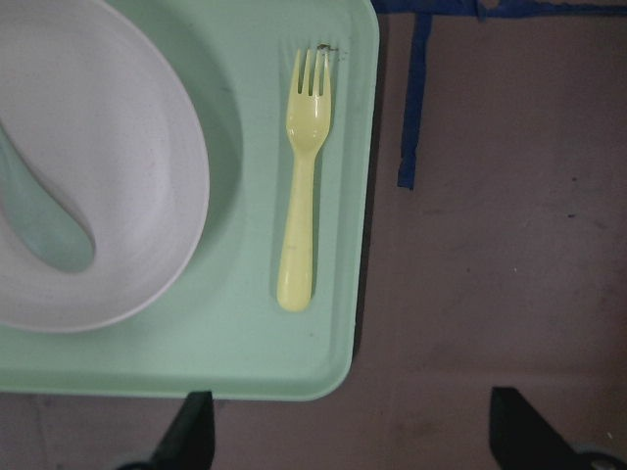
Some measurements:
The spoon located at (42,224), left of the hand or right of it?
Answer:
left
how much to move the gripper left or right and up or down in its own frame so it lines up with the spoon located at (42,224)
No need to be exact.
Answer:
0.18 metres to the left / 0.05 metres up
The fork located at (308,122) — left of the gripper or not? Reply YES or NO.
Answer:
YES
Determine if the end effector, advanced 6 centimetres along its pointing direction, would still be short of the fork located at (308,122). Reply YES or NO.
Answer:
YES
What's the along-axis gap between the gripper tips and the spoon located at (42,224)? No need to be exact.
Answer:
about 0.12 metres
